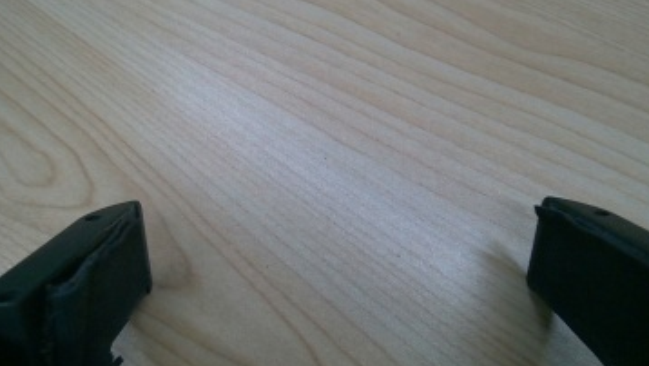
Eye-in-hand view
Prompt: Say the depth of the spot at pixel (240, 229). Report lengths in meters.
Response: 0.103

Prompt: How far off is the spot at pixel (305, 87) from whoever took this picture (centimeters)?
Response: 12.4

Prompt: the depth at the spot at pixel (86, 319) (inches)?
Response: 2.3

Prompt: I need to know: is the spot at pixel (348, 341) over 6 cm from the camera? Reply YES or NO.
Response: YES.

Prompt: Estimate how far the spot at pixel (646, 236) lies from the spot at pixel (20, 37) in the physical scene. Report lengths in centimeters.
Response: 18.0

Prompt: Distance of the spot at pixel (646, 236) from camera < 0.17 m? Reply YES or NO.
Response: YES.

